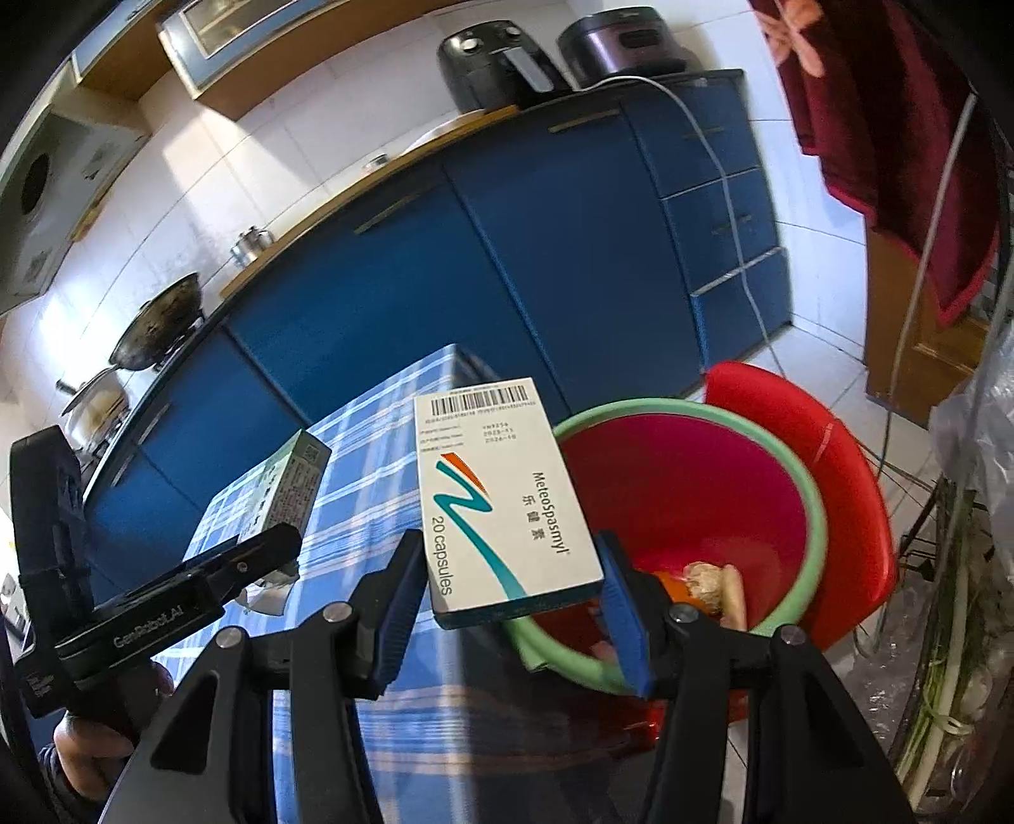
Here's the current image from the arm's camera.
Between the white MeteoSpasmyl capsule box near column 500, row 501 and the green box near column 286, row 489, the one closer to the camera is the white MeteoSpasmyl capsule box.
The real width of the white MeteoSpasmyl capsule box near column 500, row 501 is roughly five centimetres.
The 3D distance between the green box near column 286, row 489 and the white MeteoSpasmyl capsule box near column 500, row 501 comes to thirteen centimetres.
